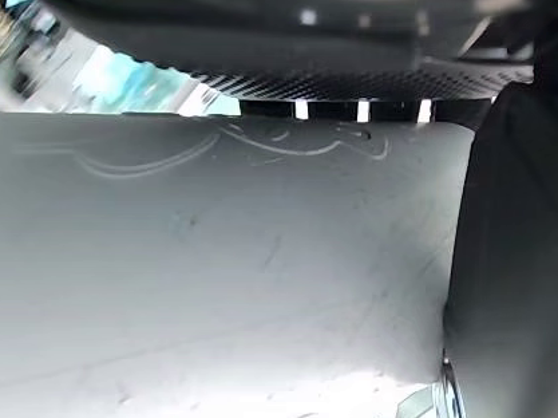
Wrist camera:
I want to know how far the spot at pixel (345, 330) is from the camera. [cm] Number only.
7.3
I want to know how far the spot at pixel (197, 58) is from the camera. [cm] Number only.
6.5
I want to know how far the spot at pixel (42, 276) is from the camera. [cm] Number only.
7.2
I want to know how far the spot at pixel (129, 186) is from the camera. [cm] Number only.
7.8
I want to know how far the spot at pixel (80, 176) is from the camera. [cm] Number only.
7.9
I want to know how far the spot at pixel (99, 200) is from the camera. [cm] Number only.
7.7
